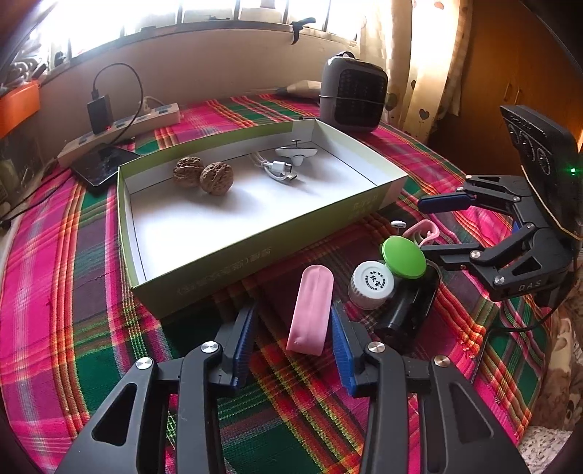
To get to the pink case at pixel (308, 328), does the pink clip at pixel (423, 232) need to travel up or down in the frame? -> Down
Quick one: in the image, is the shallow box at pixel (187, 242) right of the pink case at pixel (308, 328) or left of it? -> Left
To reach where the pink case at pixel (308, 328) sits, must the pink clip at pixel (423, 232) move closer to the camera or farther from the camera? -> Closer
Is the width of the pink case at pixel (308, 328) too great for fingers that open to 30 mm? True or false? -> False
Which way across the photo must the shallow box at pixel (187, 242) be dragged so that it reaches the pink clip at pixel (423, 232)? Answer right or left. -> Right
Picture-wise, does getting the pink case at pixel (308, 328) to the shallow box at pixel (187, 242) require moving it down or up? -> Up
Relative to the shallow box at pixel (187, 242), is the pink case at pixel (308, 328) farther from or closer to the camera? -> Closer
